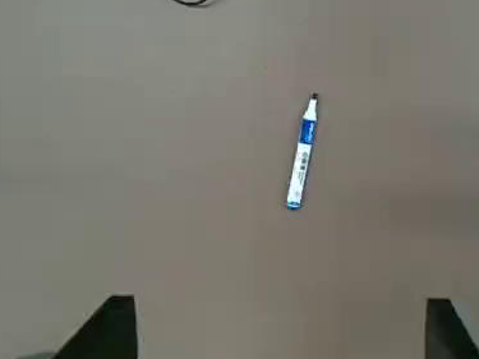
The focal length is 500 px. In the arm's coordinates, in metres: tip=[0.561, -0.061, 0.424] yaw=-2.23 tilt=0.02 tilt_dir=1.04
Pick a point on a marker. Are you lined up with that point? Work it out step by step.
Marker: at (303, 152)
Going straight down, the gripper lands at: (316, 141)
Error right in the picture ≈ -0.014 m
Error up in the picture ≈ -0.011 m
Picture right, in the arm's axes = (cos(yaw), sin(yaw)) = (cos(-2.23), sin(-2.23)) = (-0.612, -0.790)
Picture up, in the arm's axes = (-sin(yaw), cos(yaw)) = (0.790, -0.612)
Move = error right * picture right + error up * picture up = -0.014 * (-0.612, -0.790) + (-0.011) * (0.790, -0.612) = (0.000, 0.018) m
New position = tip + move = (0.561, -0.061) + (0.000, 0.018) = (0.561, -0.043) m
Length of the move = sqrt(0.000^2 + 0.018^2) = 0.018 m
Lined up (within 0.02 m)? 0.018 < 0.02, so yes
